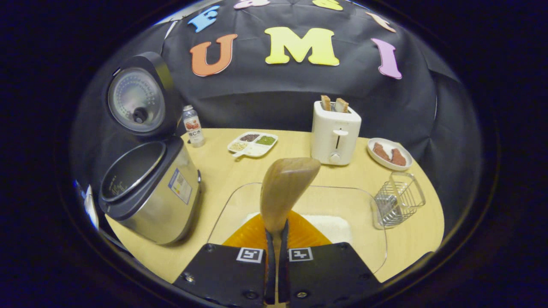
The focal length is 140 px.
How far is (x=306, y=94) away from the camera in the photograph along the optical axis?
600 millimetres

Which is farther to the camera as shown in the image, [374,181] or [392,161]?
[392,161]

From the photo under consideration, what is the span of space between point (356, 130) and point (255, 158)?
1.048 ft

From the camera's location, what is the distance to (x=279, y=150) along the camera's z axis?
0.479 m

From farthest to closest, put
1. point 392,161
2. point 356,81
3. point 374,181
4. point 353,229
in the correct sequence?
point 356,81, point 392,161, point 374,181, point 353,229

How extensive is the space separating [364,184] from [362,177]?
3.2 centimetres

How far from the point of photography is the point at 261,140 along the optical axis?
524 millimetres

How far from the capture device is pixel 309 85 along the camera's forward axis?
0.574 m

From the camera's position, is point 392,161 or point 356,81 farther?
point 356,81

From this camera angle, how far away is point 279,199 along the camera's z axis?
0.085 m

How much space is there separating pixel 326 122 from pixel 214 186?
1.139ft

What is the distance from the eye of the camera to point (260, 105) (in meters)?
0.663

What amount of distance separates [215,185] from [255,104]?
0.513m

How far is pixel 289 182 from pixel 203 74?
2.766 ft

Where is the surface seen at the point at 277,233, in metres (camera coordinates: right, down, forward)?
(0.001, 0.071, 0.096)

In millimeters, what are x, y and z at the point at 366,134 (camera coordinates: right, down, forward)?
(517, -145, 655)

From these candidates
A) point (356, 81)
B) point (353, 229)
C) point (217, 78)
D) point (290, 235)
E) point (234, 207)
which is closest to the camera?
point (290, 235)

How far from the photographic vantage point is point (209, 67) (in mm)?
544

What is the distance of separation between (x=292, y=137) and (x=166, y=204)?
1.676ft

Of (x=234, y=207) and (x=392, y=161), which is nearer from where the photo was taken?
(x=234, y=207)

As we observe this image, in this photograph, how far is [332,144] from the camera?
0.341 metres

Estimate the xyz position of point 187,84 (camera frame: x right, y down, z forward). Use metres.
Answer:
(-0.533, -0.494, 0.599)

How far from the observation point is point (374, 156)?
38.9 cm
